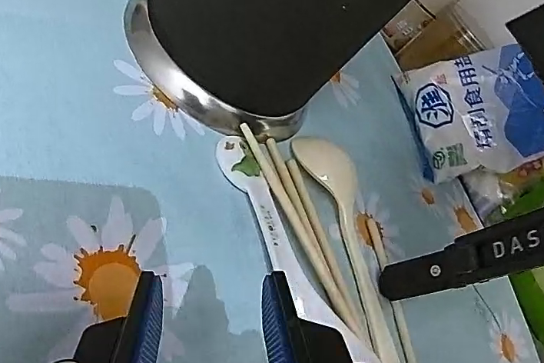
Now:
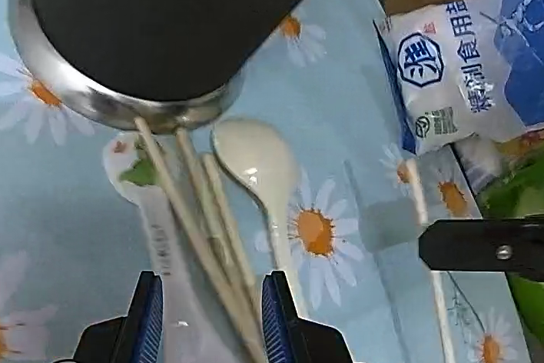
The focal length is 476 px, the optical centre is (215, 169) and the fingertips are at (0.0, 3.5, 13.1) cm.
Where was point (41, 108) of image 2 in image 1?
[163, 108]
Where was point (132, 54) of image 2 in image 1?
[243, 71]
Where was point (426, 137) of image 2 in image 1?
[441, 168]
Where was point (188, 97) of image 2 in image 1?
[276, 114]
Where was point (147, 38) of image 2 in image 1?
[261, 59]
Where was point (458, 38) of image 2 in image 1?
[465, 87]
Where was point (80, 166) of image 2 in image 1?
[198, 157]
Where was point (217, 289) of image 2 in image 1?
[314, 263]
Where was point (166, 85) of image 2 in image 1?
[264, 100]
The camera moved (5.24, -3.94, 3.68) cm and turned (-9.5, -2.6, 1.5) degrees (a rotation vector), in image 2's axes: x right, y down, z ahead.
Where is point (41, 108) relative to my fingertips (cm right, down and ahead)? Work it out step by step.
Same point in image 1: (163, 108)
Lens distortion: small
Corrected for the turn = (163, 108) rotated by (9.5, 2.6, -1.5) degrees = (181, 27)
Disparity in x = 181 − 41 = 140 px
Pixels from centre = 181 − 215 = -34 px
Depth = (focal length × move right − pixels from centre × move ahead) ÷ disparity = (476 × 5.24 − (-34) × 3.68) ÷ 140 = (2494.24 − (-125.12)) ÷ 140 = 2619.36 ÷ 140 = 18.7 cm
Right of the camera ≈ -7.2 cm
Down from the camera ≈ -2.5 cm
Offset = (right, down, depth) − fingertips = (-7.2, -2.5, 18.7) − (0.0, 3.5, 13.1) = (-7.2, -6.0, 5.6) cm
Between the fingers? no
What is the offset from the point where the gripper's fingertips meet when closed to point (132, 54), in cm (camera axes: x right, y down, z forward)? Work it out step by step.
Same point in image 1: (243, 71)
Lens distortion: small
Corrected for the turn = (243, 71) rotated by (9.5, 2.6, -1.5) degrees = (263, -17)
Disparity in x = 263 − 132 = 131 px
Pixels from centre = 263 − 215 = 48 px
Depth = (focal length × move right − pixels from centre × move ahead) ÷ disparity = (476 × 5.24 − 48 × 3.68) ÷ 131 = (2494.24 − 176.64) ÷ 131 = 2317.6 ÷ 131 = 17.7 cm
Right of the camera ≈ -3.2 cm
Down from the camera ≈ -4.4 cm
Offset = (right, down, depth) − fingertips = (-3.2, -4.4, 17.7) − (0.0, 3.5, 13.1) = (-3.2, -7.9, 4.6) cm
Between the fingers? no
